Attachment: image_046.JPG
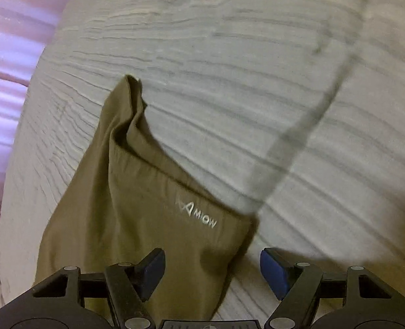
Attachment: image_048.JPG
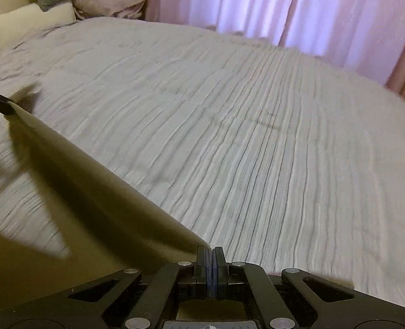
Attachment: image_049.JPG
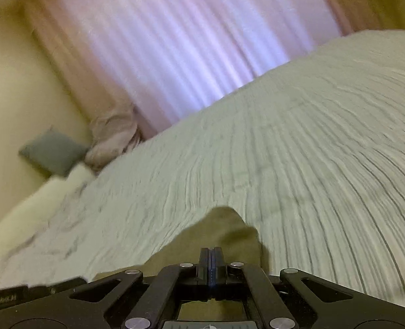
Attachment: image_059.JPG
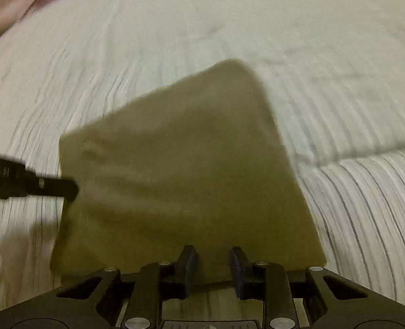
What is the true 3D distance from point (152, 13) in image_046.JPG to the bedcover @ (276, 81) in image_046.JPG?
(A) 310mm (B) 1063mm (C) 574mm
A
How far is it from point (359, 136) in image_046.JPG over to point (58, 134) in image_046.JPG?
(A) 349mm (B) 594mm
B
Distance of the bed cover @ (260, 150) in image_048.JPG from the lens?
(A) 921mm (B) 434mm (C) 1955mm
B
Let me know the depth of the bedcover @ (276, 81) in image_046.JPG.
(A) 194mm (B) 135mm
A
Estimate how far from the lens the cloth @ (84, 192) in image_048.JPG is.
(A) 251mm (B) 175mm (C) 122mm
A
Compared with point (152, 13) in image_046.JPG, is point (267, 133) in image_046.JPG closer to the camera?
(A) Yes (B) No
A
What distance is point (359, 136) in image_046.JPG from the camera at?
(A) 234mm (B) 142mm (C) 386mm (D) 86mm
B
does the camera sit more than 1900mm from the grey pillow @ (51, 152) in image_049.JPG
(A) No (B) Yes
A
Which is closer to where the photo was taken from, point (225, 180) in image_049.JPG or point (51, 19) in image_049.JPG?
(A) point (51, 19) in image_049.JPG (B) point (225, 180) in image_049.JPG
B
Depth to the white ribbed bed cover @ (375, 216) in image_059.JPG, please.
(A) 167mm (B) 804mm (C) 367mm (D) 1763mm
A
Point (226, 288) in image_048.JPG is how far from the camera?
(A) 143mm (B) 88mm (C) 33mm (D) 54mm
B
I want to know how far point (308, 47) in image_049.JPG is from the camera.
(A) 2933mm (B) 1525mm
B
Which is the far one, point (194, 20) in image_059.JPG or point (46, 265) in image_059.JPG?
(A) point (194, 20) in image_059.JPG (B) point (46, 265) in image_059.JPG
A
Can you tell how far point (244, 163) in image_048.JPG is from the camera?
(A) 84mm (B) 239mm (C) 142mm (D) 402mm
D
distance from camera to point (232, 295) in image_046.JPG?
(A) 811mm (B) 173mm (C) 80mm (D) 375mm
B
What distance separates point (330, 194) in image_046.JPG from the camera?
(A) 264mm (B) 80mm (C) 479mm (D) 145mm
D
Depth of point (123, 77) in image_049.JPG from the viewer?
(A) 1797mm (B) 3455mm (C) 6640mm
A
